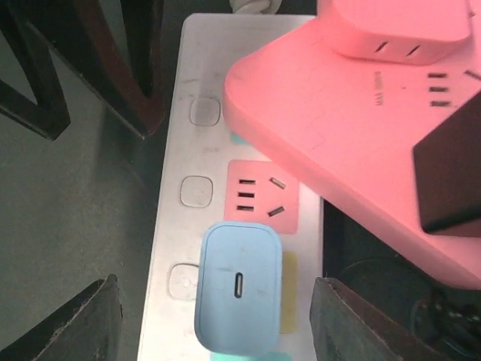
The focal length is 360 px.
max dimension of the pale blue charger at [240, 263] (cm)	4.2
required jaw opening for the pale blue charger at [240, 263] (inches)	1.1
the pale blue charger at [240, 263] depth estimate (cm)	11.9
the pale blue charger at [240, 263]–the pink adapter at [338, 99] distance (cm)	7.7
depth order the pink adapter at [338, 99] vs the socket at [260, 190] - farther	socket
